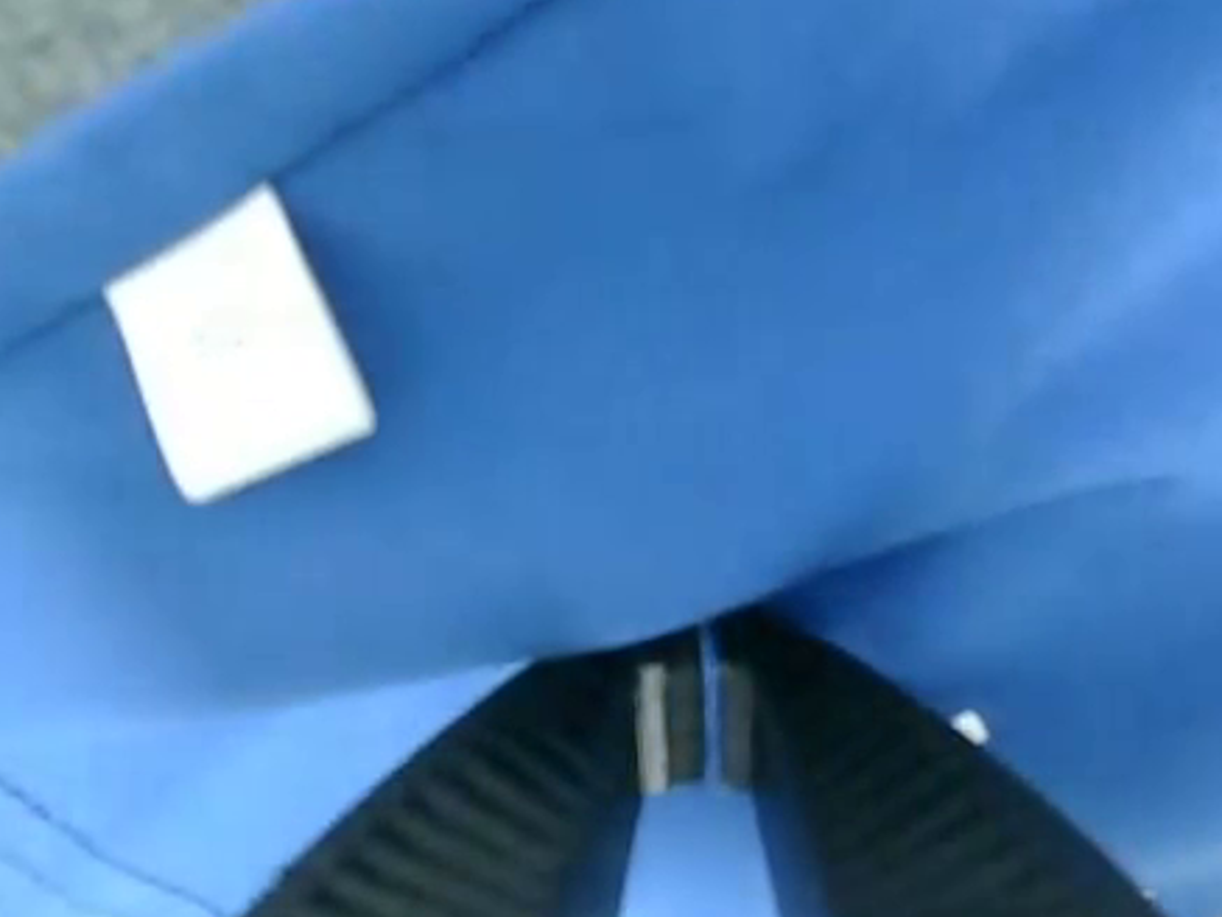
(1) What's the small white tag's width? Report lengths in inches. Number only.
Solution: 0.7
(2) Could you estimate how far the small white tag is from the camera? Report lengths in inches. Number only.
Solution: 4.1
